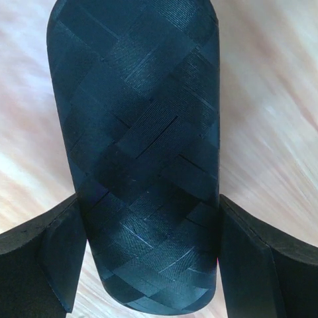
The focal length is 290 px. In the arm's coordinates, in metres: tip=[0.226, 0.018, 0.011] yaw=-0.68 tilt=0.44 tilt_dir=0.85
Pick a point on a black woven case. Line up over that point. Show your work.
Black woven case: at (132, 99)
Where the gripper would land: (152, 197)
Gap right in the picture ≈ -0.007 m
Gap up in the picture ≈ 0.057 m
Picture right, in the arm's axes = (cos(yaw), sin(yaw)) = (cos(-0.68), sin(-0.68)) = (0.778, -0.629)
Picture up, in the arm's axes = (-sin(yaw), cos(yaw)) = (0.629, 0.778)
Move = gap right * picture right + gap up * picture up = -0.007 * (0.778, -0.629) + 0.057 * (0.629, 0.778) = (0.030, 0.049) m
Target = tip + move = (0.226, 0.018) + (0.030, 0.049) = (0.256, 0.067) m
Distance to move = sqrt(0.030^2 + 0.049^2) = 0.057 m
Lined up already (within 0.02 m)? 0.057 >= 0.02, so no
